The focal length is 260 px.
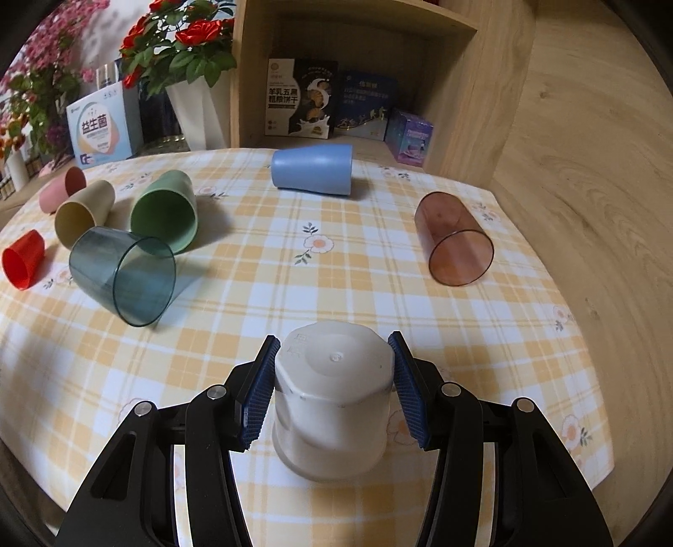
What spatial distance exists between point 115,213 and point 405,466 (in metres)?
0.444

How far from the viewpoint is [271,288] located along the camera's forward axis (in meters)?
0.217

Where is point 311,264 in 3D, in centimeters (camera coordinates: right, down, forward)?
(-2.0, -1.4, 24.4)

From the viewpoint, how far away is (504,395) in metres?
0.166

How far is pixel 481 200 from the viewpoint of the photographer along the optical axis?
0.435m

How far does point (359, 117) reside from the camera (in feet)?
2.071

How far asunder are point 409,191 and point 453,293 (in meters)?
0.222

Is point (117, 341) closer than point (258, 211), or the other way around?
point (117, 341)

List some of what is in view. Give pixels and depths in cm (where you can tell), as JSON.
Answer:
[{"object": "white cup", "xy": [332, 391], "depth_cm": 8.5}, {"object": "wooden wall", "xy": [589, 168]}]

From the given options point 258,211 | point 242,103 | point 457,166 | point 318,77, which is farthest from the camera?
point 318,77

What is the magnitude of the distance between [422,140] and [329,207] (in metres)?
0.366

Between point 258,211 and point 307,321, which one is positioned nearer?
point 307,321

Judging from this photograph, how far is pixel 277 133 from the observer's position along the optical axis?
602mm

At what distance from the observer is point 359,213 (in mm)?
320

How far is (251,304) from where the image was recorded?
0.665 feet

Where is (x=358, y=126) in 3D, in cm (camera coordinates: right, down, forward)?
(7.5, -43.7, 65.2)

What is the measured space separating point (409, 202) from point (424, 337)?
0.772ft

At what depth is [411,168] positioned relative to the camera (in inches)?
21.48
